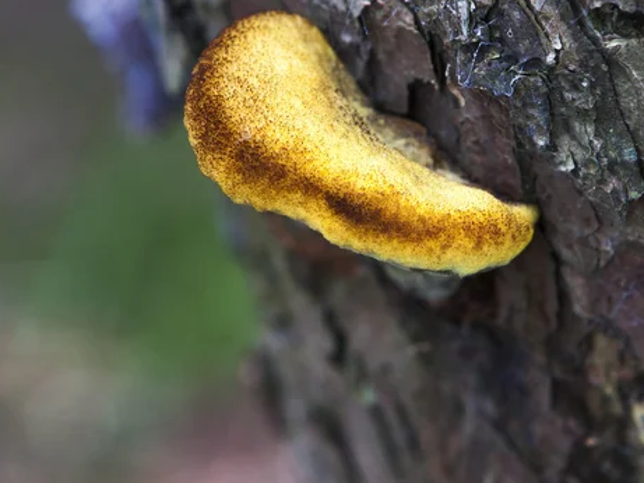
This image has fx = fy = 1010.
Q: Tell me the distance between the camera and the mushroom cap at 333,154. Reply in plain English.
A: From the viewpoint of this photo, the mushroom cap at 333,154 is 0.207 m away.
